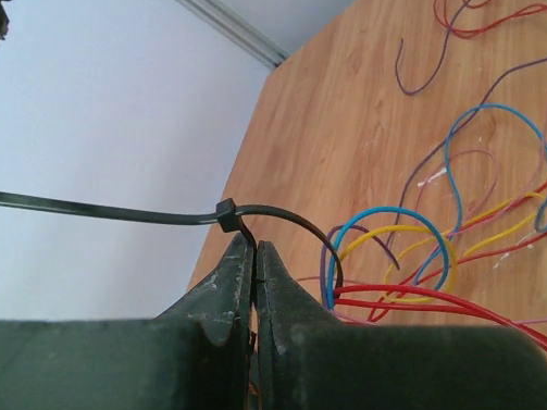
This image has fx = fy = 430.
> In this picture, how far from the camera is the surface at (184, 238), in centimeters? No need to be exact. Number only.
66
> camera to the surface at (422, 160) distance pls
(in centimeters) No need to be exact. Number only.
33
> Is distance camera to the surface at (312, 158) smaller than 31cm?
no
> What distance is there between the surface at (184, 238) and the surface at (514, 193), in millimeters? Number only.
498
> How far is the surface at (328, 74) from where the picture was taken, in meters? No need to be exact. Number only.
0.57
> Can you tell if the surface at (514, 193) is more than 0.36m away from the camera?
no
